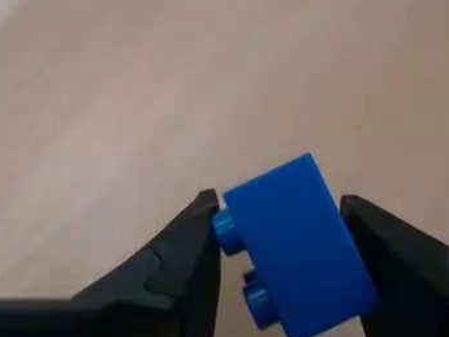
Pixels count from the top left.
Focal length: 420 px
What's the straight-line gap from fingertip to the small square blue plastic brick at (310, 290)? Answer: 0.032 metres
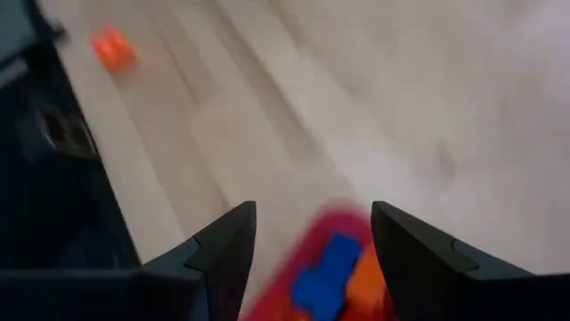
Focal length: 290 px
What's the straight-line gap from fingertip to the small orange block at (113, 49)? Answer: 0.292 metres
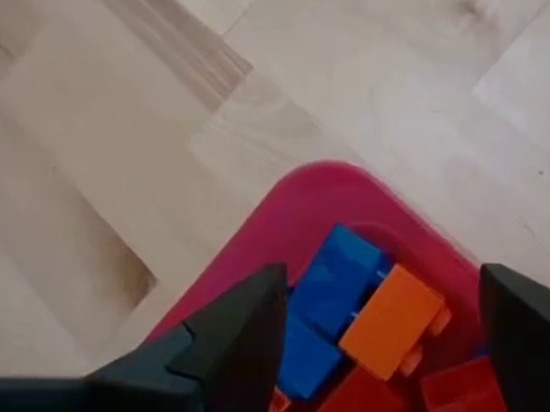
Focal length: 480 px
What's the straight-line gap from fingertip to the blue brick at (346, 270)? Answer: 0.039 metres
